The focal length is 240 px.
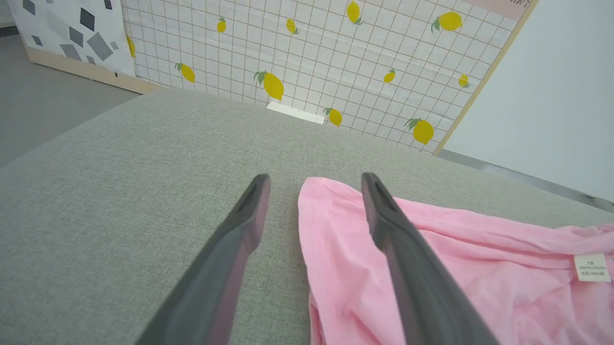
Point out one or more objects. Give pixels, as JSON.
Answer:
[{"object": "garment", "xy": [455, 268]}]

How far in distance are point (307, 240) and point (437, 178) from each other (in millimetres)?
243

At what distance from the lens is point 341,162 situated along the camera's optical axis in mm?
319

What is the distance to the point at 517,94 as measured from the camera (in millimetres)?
886

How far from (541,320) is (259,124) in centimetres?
36.7

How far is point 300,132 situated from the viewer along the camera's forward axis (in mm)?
366

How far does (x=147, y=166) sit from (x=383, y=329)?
26.2 centimetres

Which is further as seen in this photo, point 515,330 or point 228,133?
point 228,133

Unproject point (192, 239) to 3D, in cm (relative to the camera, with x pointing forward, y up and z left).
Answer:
(19.2, -6.2, 9.2)

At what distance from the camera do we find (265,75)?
86.2 centimetres

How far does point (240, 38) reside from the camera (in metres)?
0.80

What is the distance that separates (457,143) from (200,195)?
3.768 feet

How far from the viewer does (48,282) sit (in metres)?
0.15

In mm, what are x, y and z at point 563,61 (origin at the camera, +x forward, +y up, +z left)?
(793, 368, -936)

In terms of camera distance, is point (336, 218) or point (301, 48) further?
point (301, 48)

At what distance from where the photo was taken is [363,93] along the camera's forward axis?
838mm

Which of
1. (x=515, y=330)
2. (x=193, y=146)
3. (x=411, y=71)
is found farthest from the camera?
(x=411, y=71)

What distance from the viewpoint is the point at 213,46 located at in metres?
0.83
